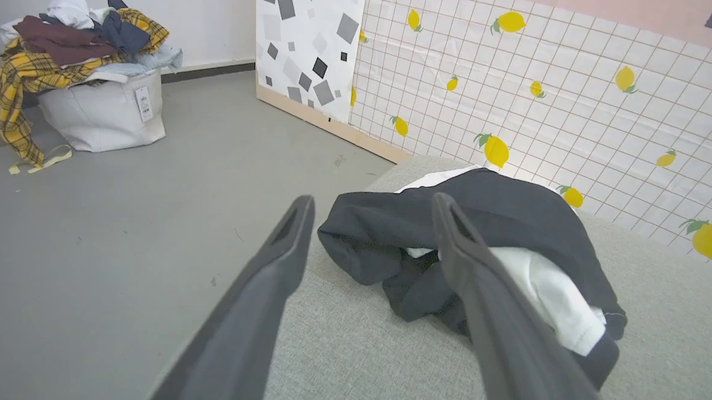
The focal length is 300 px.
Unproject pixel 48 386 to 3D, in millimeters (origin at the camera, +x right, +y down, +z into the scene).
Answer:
(-538, 329, 508)

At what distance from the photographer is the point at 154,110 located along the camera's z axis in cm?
106.3

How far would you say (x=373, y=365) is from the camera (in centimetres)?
22.3

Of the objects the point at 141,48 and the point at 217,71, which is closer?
the point at 141,48

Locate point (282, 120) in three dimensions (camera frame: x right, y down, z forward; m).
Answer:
(-0.349, -0.381, 1.405)

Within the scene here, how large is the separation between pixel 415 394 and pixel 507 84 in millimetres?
895

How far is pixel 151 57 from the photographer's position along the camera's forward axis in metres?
0.975

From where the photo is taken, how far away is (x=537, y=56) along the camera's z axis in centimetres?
77.9

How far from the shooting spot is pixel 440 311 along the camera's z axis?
24.5 cm

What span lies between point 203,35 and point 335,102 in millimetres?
911

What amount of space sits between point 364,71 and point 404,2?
0.266 m

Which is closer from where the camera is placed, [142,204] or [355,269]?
[355,269]

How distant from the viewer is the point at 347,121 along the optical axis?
1243 mm

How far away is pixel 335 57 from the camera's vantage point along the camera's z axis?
1.125 meters

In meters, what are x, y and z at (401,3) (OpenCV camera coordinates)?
(0.143, -0.628, 0.909)

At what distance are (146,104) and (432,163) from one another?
102.5cm

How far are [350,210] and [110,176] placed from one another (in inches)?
41.15

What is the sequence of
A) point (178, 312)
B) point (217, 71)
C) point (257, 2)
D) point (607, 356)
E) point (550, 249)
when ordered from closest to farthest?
point (607, 356) < point (550, 249) < point (178, 312) < point (257, 2) < point (217, 71)

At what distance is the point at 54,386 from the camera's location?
1.671ft

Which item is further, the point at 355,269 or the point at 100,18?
the point at 100,18

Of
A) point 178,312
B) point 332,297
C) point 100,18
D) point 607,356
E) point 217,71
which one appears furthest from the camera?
point 217,71

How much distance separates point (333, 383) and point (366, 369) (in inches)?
0.99

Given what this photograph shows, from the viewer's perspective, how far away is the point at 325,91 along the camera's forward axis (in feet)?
4.036
